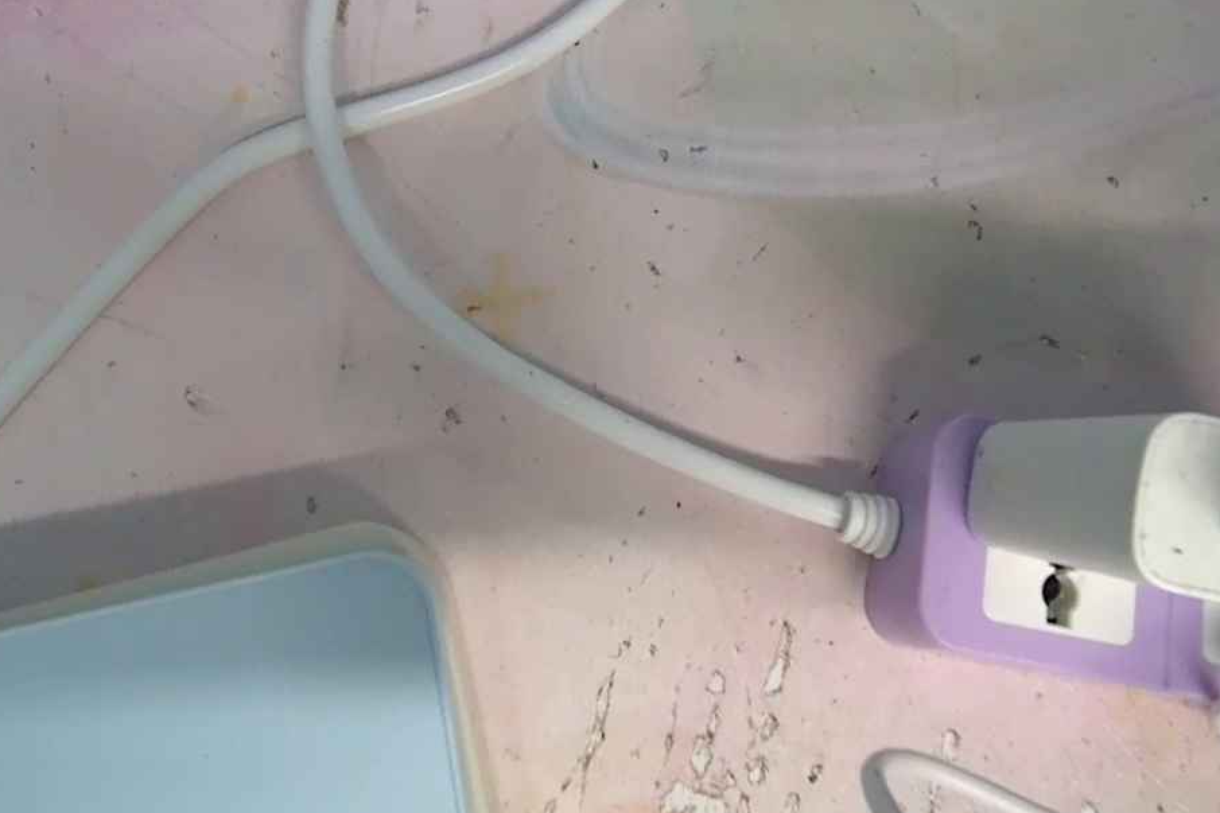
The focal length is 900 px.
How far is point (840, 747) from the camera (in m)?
0.212
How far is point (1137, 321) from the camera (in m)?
0.238
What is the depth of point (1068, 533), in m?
0.153
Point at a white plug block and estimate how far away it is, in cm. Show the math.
Pixel: (1161, 526)
Endpoints: (1179, 592), (1216, 417)
Apparent size = √((1216 - 1179)² + (592 - 417)²) = 179 px
Physical size ≈ 2.5 cm
Distance from the camera = focal length · physical size / apparent size = 900 · 2.5 / 179 = 12.6 cm
